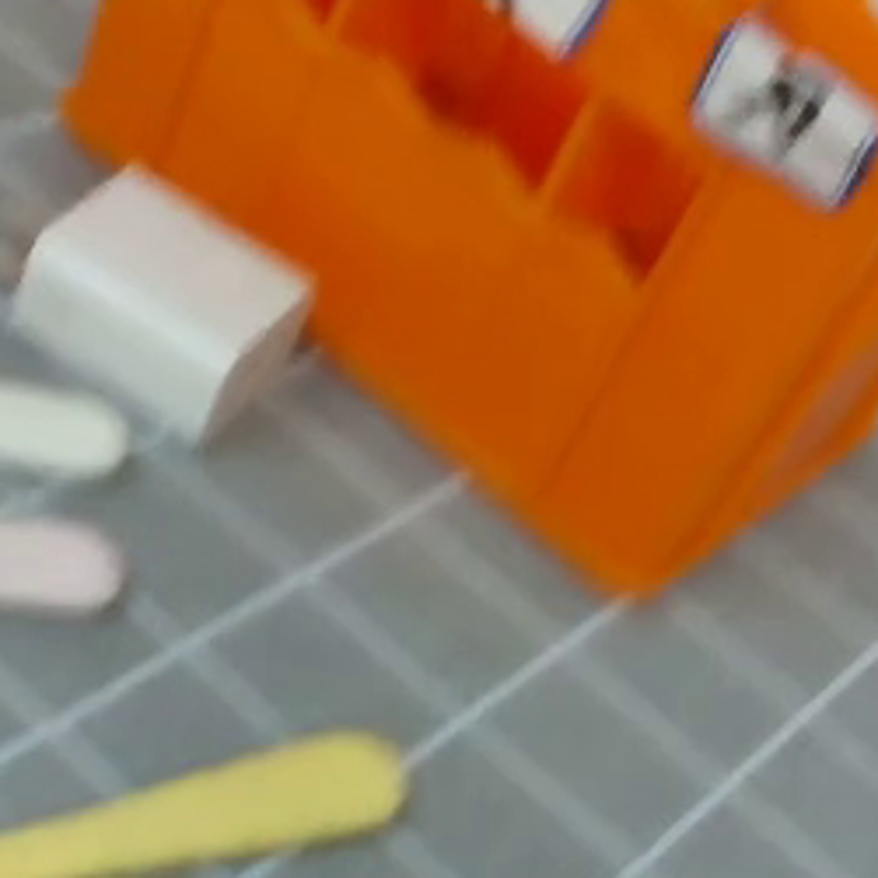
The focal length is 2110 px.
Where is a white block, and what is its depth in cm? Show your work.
Location: (148, 295)
Edge pixels: (47, 229), (273, 375)
Apparent size = sqrt((273 - 47)^2 + (375 - 229)^2) = 269 px
True size ≈ 6.1 cm
Depth = focal length * true size / apparent size = 2110 * 6.1 / 269 = 47.8 cm
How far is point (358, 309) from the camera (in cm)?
50.5
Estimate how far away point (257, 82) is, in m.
0.492
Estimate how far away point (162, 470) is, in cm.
47.6
